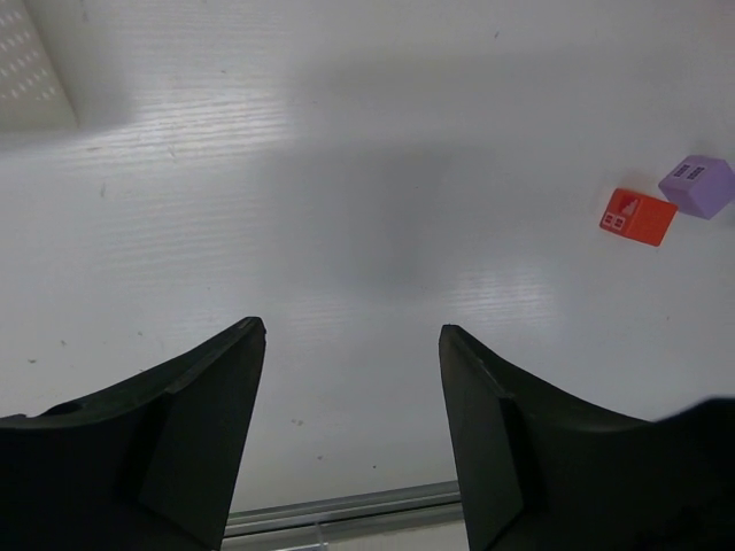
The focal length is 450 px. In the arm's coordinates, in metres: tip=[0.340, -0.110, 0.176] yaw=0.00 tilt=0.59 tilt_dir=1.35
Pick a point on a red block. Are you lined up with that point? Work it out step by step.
Red block: pixel (637, 217)
Going straight down, the gripper lands at: (323, 232)
Gap right in the picture: about 0.206 m
Gap up in the picture: about 0.012 m
Picture right, in the arm's axes = (cos(yaw), sin(yaw)) = (cos(0.00), sin(0.00)) = (1.000, 0.000)
Picture up, in the arm's axes = (-sin(yaw), cos(yaw)) = (0.000, 1.000)
Move = gap right * picture right + gap up * picture up = 0.206 * (1.000, 0.000) + 0.012 * (0.000, 1.000) = (0.206, 0.012) m
Goal = tip + move = (0.340, -0.110) + (0.206, 0.012) = (0.546, -0.098) m
Distance to move = sqrt(0.206^2 + 0.012^2) = 0.206 m
Lined up (within 0.02 m)? 0.206 >= 0.02, so no
